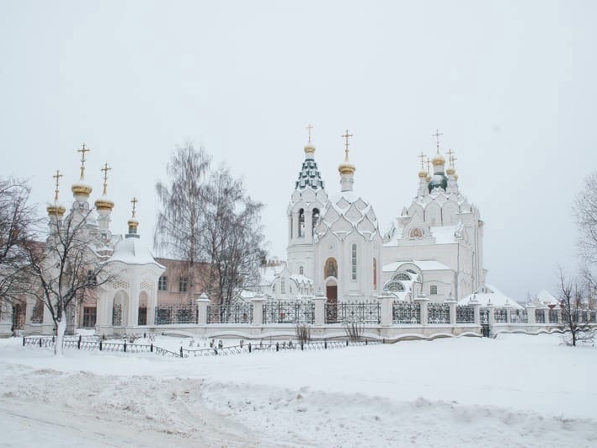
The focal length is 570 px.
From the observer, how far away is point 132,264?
25879mm

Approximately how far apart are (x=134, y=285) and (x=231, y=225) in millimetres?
6176

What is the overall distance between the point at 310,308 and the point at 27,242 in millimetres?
10884

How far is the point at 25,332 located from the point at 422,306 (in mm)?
18133

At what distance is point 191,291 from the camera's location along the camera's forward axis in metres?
30.0

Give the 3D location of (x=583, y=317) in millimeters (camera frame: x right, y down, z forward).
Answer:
(14237, 4698, 28327)

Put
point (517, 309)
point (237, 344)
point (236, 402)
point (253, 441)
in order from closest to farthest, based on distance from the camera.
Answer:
point (253, 441) < point (236, 402) < point (237, 344) < point (517, 309)

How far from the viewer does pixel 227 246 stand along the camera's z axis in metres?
29.9

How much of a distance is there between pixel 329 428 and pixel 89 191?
82.4 feet

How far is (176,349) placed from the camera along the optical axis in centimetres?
1871

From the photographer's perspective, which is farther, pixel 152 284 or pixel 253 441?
pixel 152 284

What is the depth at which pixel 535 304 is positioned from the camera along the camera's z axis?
134 feet

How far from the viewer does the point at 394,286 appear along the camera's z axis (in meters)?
43.9

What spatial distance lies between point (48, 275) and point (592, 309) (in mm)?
36919

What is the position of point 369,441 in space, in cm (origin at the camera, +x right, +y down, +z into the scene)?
(97, 299, 779)

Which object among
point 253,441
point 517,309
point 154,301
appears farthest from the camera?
point 517,309

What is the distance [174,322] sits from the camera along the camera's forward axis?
25819 mm

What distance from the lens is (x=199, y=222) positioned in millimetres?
30082

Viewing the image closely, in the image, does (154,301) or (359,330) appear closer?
(359,330)

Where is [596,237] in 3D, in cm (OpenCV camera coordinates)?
(1230, 57, 2337)

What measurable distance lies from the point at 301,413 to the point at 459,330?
18.4 metres

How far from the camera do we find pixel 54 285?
24.9 metres

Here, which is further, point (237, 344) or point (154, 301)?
point (154, 301)
